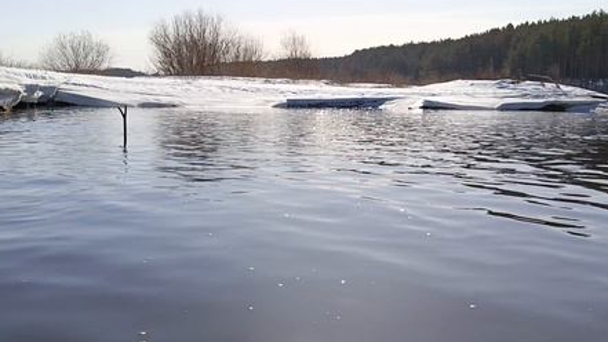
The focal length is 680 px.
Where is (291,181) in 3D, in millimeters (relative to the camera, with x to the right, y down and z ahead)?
(-136, 112, 7380)

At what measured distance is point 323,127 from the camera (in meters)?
17.8

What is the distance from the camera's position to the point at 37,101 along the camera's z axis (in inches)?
872

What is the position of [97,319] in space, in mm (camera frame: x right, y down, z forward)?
(-908, 650, 2940)

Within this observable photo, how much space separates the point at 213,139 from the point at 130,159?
366 centimetres

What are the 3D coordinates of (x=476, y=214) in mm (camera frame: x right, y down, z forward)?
(1417, 359, 5672)

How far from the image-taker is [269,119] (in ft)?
68.3

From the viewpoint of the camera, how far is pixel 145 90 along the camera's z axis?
30155mm

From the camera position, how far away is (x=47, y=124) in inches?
577

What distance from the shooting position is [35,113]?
1888 cm

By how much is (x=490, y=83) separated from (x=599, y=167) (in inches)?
1269

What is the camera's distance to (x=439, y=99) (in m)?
31.3

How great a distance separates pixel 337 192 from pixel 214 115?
16.1 metres

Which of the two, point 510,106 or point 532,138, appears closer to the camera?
point 532,138

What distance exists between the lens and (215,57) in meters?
60.5

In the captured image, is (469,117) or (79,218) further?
(469,117)

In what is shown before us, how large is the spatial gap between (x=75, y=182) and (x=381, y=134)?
9579 mm

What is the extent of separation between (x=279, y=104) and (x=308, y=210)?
1015 inches

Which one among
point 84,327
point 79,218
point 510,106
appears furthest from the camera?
point 510,106

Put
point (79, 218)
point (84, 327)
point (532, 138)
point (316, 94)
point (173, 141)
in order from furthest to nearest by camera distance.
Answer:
point (316, 94) > point (532, 138) > point (173, 141) > point (79, 218) > point (84, 327)

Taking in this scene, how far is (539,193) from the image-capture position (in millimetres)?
6960

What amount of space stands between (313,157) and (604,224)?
5.03 meters

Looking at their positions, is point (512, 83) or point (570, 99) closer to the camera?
point (570, 99)
